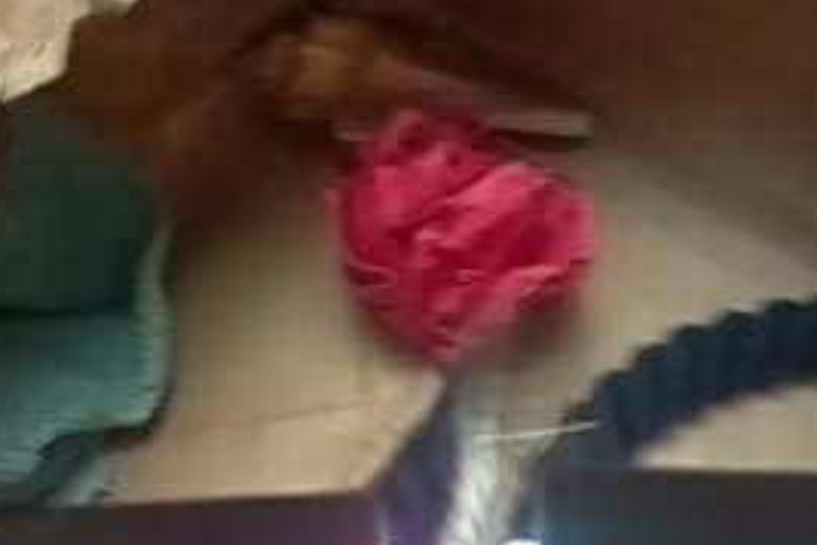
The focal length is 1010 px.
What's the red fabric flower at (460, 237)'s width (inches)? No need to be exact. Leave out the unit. 2
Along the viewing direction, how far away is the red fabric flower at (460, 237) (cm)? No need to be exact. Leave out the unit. 20
